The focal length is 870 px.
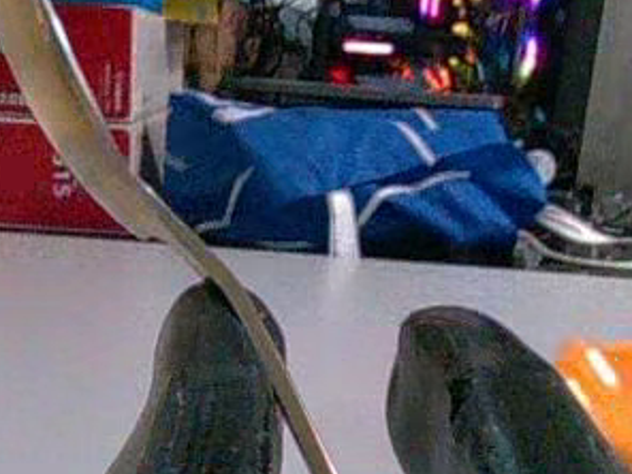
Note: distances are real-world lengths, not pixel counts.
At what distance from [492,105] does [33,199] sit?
597 millimetres

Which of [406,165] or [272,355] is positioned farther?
[406,165]

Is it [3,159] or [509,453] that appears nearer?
[509,453]

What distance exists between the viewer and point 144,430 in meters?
0.071

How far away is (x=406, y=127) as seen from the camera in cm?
83.1

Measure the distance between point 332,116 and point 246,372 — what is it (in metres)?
0.756

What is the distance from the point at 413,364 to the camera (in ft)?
0.308

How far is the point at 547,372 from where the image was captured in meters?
0.081

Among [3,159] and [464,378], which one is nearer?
[464,378]

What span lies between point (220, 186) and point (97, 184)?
71.1 centimetres

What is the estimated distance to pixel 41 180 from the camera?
80.2cm

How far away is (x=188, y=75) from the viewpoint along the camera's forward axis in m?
1.171

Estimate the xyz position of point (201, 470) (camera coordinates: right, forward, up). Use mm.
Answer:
(-9, 65, -18)

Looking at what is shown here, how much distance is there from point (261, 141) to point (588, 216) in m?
0.409

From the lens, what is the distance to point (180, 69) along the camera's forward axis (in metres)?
1.088

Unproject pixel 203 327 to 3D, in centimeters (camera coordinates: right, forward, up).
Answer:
(-1.1, 8.6, -0.9)

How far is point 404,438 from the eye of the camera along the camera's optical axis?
0.096 meters

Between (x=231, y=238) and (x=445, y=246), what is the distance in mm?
204

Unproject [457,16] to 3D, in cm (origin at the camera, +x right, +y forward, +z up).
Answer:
(21.1, 132.4, 33.1)

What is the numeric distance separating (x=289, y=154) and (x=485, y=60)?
649mm

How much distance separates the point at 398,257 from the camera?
0.822 meters
